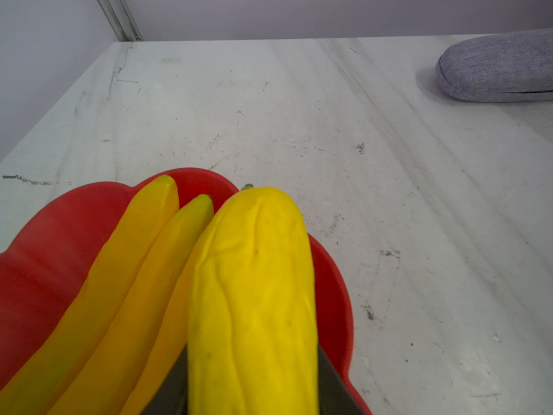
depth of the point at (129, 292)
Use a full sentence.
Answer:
Along the camera's viewing axis, the point at (129, 292) is 117 millimetres out.
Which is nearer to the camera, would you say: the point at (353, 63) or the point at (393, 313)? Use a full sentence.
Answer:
Between the point at (353, 63) and the point at (393, 313), the one that comes first in depth is the point at (393, 313).
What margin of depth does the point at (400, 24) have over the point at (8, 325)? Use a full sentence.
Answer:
From the viewpoint, the point at (400, 24) is farther than the point at (8, 325) by approximately 237 millimetres.
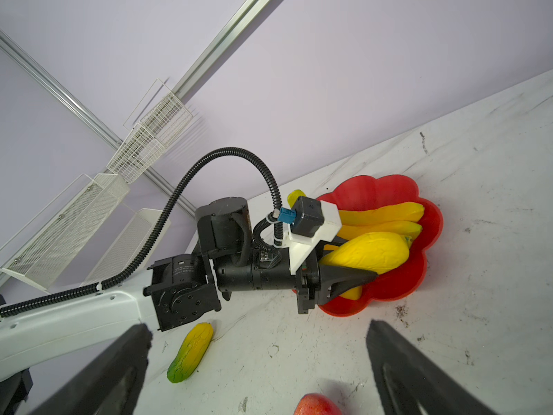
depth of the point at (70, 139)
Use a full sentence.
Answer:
Along the camera's viewing axis, the point at (70, 139) is 720 millimetres out.
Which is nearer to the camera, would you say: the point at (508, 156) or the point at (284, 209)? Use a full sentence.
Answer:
Between the point at (508, 156) and the point at (284, 209), the one that comes first in depth is the point at (284, 209).
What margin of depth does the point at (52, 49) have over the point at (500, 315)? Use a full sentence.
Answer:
From the viewpoint, the point at (52, 49) is farther than the point at (500, 315) by approximately 340 millimetres.
